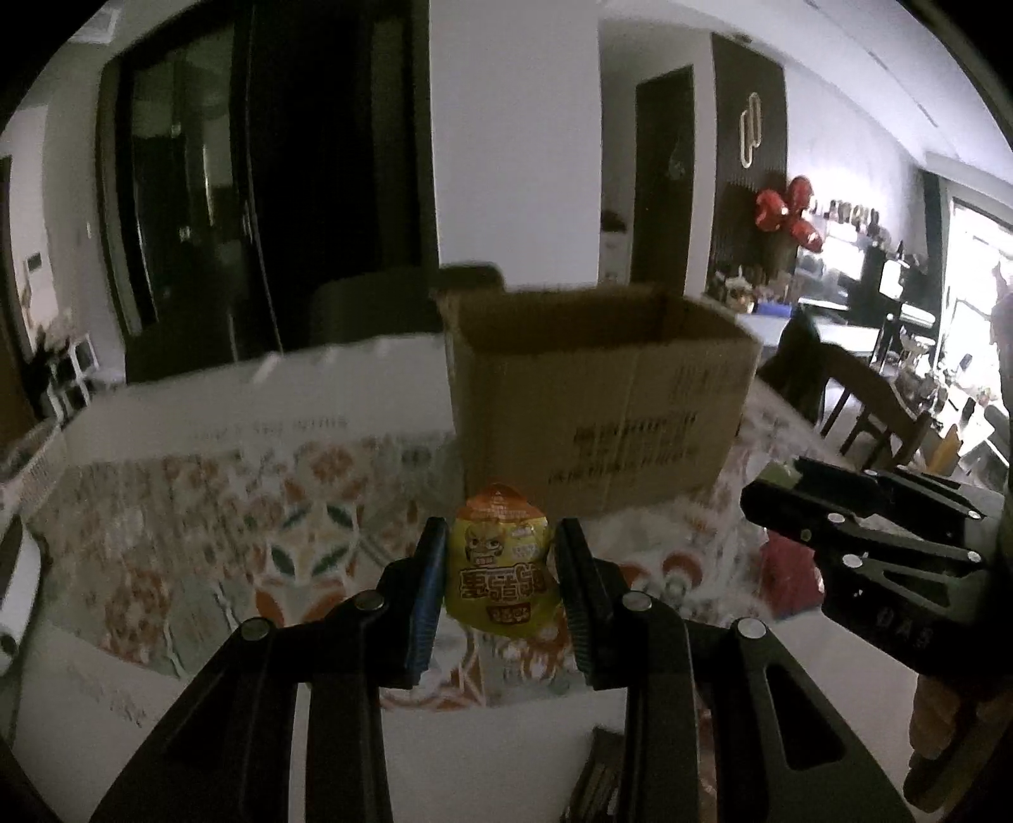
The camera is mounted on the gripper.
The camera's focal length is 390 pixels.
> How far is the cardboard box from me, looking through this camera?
9.3 inches
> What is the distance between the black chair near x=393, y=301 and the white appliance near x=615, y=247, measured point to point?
121.5 inches
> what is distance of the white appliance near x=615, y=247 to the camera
122.7 inches
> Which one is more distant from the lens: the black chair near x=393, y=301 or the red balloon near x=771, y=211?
The red balloon
